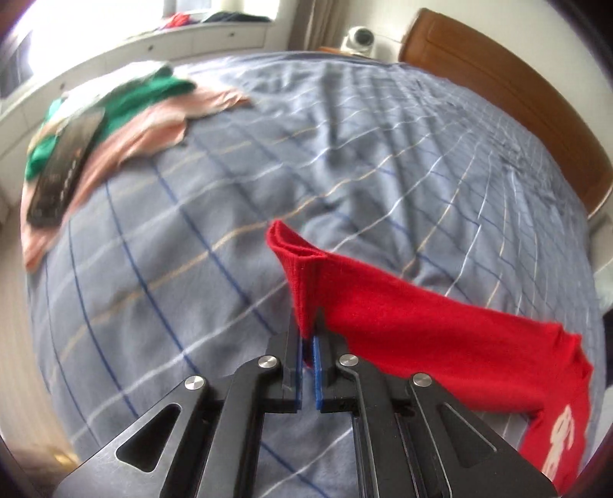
proximity winner the spot at (213, 207) vs the spot at (275, 400)	the spot at (275, 400)
closer to viewer the spot at (165, 164) vs the spot at (409, 426)	the spot at (409, 426)
extra depth of the spot at (394, 135) over the spot at (202, 161)	5 inches
distance camera to the spot at (421, 175)	11 inches
distance from the spot at (202, 161) to the spot at (421, 175)	10 inches
